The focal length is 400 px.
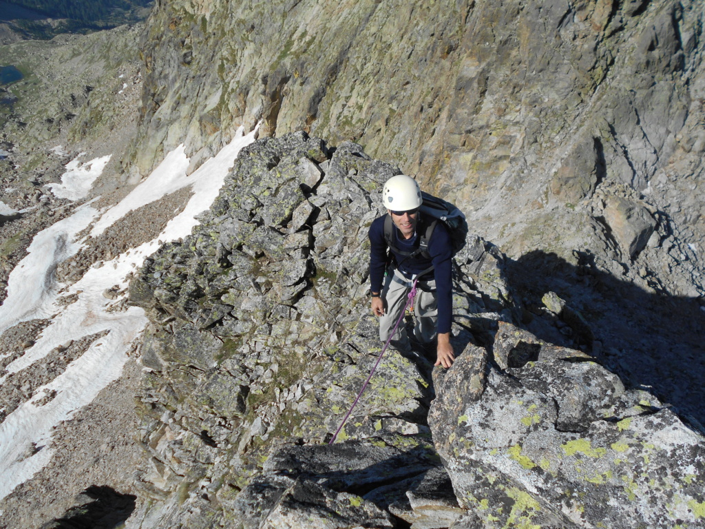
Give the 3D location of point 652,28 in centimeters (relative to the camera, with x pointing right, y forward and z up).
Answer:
(1466, 1934, 1153)

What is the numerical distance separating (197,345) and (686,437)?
44.6 ft

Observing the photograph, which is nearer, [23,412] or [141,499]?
[141,499]

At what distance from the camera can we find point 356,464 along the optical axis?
621 centimetres

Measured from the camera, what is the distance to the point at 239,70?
53062 millimetres

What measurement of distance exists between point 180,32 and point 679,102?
6792 centimetres

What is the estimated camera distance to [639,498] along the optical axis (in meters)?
3.96

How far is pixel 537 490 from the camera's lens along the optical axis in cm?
442

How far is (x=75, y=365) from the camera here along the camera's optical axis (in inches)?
1070

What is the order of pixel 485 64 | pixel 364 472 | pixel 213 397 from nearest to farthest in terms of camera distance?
1. pixel 364 472
2. pixel 213 397
3. pixel 485 64

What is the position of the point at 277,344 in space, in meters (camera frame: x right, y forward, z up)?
(-2.34, 12.37, -2.51)

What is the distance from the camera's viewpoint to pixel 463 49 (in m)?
26.4

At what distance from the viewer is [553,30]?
71.9ft

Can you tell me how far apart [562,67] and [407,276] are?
66.5ft

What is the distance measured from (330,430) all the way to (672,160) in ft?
72.1

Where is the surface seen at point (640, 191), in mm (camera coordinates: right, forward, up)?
(14445, 19828, 3641)

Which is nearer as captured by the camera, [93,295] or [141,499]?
[141,499]

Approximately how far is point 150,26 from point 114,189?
30.4m

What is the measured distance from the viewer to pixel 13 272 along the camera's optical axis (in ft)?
141

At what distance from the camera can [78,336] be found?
30.4 m

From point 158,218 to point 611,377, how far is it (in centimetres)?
4628

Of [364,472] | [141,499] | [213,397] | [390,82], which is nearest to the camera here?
[364,472]

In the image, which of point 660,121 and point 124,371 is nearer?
point 660,121
